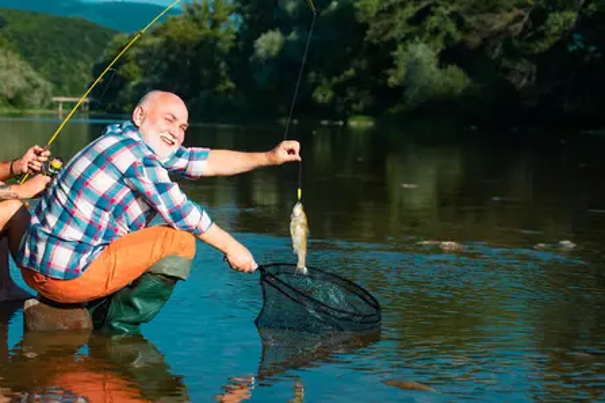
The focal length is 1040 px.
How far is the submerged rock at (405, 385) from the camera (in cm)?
498.4
